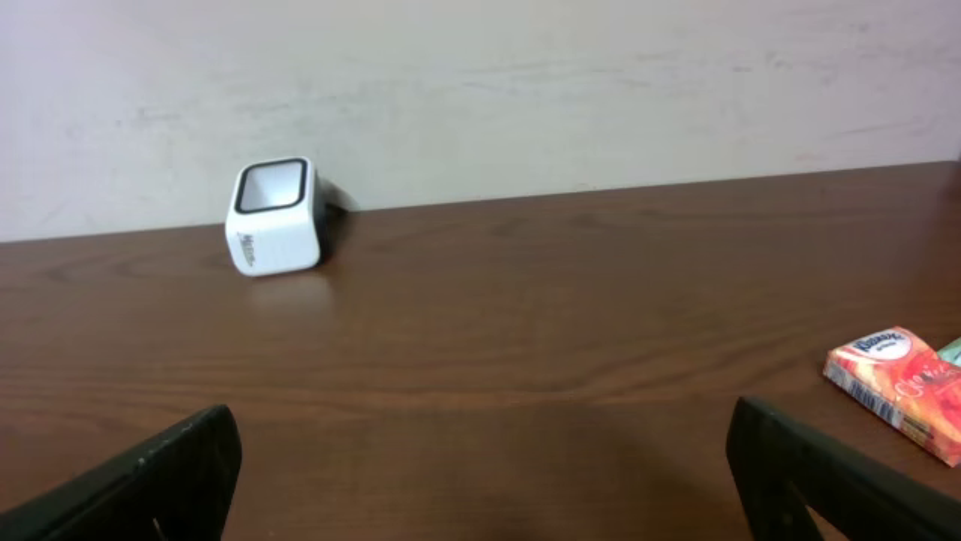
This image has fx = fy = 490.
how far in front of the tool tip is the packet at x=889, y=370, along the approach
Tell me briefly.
15.7 cm in the pointing direction.
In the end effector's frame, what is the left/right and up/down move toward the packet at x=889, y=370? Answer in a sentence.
To line the gripper up with the packet at x=889, y=370 in its own frame, it should move 23.5 cm right and 9.6 cm down.
